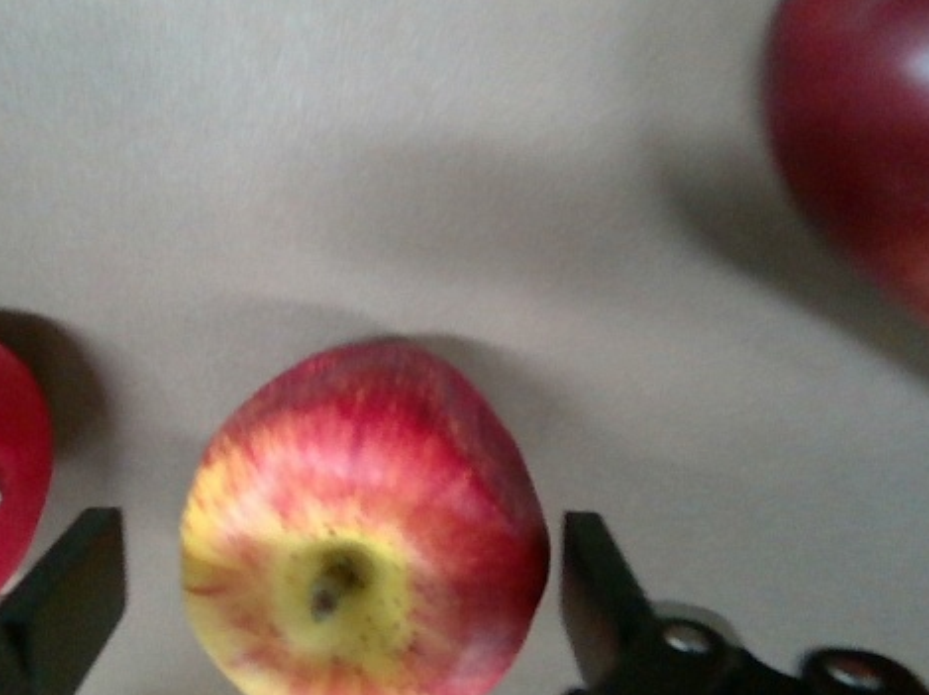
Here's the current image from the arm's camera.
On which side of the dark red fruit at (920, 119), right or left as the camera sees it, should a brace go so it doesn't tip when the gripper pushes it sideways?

right

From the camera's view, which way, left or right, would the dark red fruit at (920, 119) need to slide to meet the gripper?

left

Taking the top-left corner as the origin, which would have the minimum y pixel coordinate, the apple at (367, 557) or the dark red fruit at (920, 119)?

the dark red fruit

